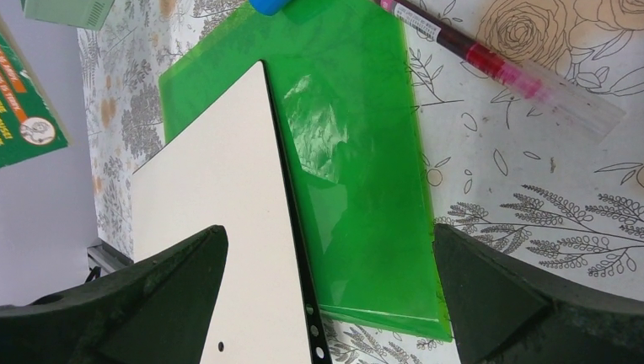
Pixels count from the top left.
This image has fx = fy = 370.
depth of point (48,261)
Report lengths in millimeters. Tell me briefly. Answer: From the lens, point (48,261) is about 719 mm away.
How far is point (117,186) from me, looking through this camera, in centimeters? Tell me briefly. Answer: The z-distance from the camera to point (117,186) is 58.0 cm.
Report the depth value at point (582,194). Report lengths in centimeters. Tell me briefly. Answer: Seen from the camera, point (582,194) lies at a depth of 14.6 cm.
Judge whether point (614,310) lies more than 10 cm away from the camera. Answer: no
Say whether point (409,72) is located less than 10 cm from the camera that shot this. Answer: no
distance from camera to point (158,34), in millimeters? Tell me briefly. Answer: The distance between the lens and point (158,34) is 417 mm.
